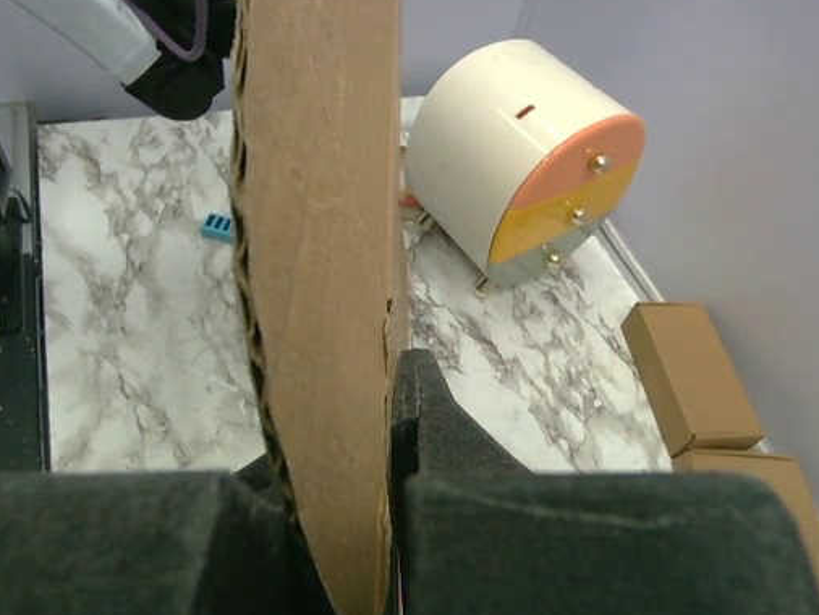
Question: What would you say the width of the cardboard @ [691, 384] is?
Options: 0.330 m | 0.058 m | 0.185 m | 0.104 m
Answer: 0.104 m

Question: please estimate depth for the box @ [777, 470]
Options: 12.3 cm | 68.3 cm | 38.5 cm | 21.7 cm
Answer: 68.3 cm

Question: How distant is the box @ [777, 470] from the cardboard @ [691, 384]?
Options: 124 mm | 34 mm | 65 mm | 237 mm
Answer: 124 mm

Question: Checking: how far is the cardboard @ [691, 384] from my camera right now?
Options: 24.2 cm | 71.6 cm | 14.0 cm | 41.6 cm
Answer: 71.6 cm

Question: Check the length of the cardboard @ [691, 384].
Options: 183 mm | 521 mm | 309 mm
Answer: 183 mm

